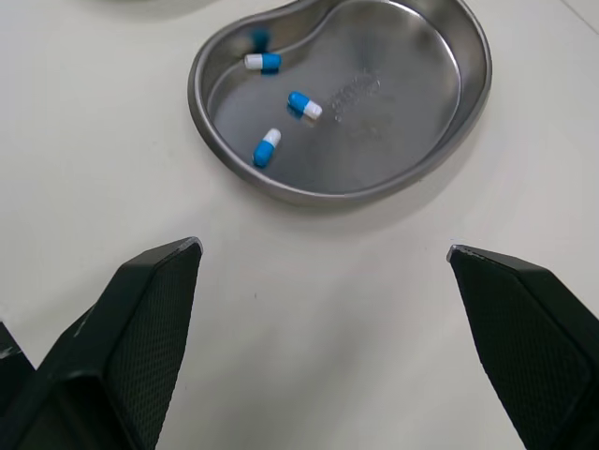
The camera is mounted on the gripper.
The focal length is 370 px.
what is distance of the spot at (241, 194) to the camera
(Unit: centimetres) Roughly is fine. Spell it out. seventeen centimetres
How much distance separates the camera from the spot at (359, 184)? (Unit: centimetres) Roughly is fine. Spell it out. eighteen centimetres
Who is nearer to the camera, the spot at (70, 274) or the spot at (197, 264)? the spot at (197, 264)
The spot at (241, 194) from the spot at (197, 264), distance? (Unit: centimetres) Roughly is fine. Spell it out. eight centimetres
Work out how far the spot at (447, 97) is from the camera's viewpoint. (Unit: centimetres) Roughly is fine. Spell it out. twenty-one centimetres
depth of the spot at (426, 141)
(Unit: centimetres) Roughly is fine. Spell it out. twenty centimetres
